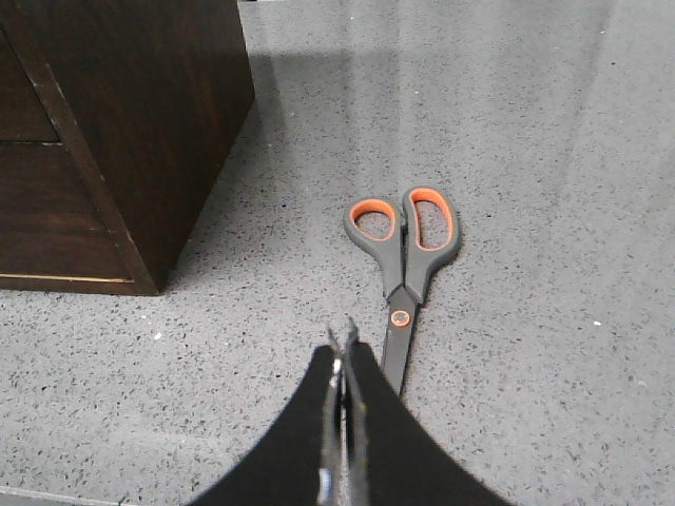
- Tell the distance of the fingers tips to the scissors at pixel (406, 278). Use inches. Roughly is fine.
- 8 inches.
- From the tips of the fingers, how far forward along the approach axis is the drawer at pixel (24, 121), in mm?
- 148 millimetres.
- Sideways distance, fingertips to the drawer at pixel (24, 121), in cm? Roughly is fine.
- Left by 14 centimetres.
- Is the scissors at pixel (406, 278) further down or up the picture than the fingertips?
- Up.
